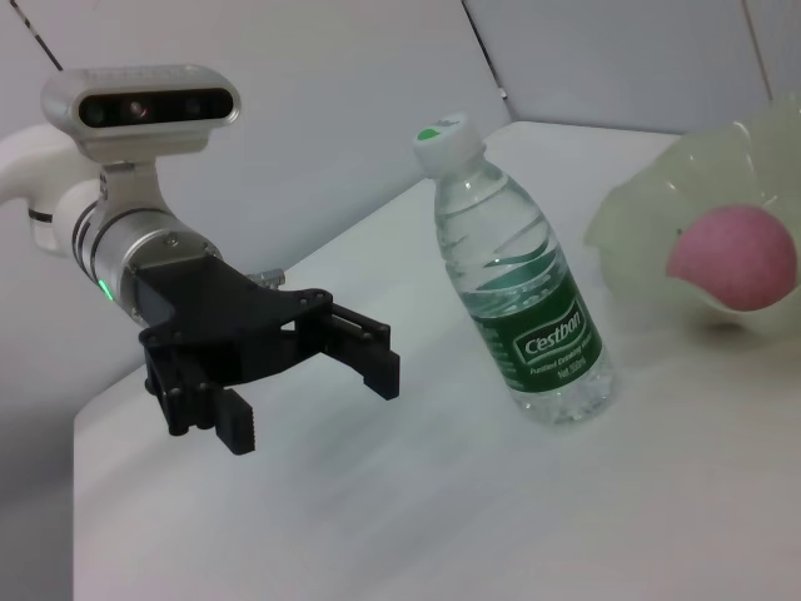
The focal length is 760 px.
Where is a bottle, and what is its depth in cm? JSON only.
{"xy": [507, 268], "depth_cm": 37.8}
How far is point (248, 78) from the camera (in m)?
0.79
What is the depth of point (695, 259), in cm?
40.7
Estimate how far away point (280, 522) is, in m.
0.47
